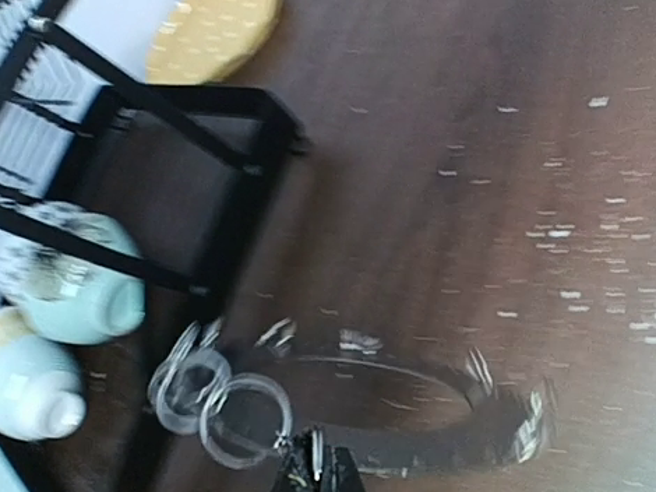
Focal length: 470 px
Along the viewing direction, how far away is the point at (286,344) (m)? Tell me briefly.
The z-distance from the camera to the point at (286,344) is 0.342 meters.
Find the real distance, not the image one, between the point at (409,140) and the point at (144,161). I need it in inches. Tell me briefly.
The estimated distance from the point at (144,161) to the point at (409,140) is 11.8 inches.
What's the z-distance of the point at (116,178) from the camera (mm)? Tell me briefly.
From the viewpoint of this photo, the point at (116,178) is 502 millimeters away.
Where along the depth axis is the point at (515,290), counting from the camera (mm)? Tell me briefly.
The point at (515,290) has a depth from the camera of 279 millimeters.
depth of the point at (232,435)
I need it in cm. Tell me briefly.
The depth of the point at (232,435) is 33.7 centimeters.
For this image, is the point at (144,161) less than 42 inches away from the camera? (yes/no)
yes
